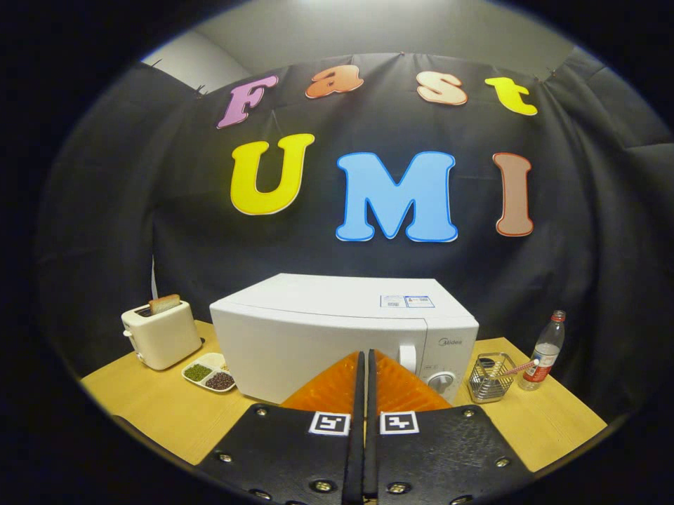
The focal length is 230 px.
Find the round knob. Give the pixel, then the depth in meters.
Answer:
(442, 381), 0.241 meters

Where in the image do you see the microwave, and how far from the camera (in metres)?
(338, 336), 0.268 metres

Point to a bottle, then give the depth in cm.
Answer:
(545,351), 24.8 cm

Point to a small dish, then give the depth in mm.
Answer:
[210,372], 428 mm

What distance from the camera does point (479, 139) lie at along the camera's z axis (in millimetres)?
520

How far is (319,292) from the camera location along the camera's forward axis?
1.311 ft

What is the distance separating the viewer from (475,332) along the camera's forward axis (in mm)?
232

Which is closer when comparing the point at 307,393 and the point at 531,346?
the point at 307,393

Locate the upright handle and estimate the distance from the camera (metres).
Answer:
(406, 358), 0.239 metres

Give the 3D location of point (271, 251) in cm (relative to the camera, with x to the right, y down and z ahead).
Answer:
(-20.8, -0.5, 70.7)

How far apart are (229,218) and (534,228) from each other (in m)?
0.980

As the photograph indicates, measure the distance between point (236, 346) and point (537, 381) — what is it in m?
0.575

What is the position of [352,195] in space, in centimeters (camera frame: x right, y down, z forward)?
(3.9, -18.7, 63.6)

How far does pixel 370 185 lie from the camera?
0.619 metres

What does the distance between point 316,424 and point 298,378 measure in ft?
0.920

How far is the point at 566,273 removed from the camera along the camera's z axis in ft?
1.407

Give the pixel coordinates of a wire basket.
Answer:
(485,380)

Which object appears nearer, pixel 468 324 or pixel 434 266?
pixel 468 324

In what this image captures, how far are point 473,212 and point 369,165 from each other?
0.332 meters

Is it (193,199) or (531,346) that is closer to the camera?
(531,346)

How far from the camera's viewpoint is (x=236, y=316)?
0.984 ft

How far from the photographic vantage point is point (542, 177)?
465 mm

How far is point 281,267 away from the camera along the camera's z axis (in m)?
0.702
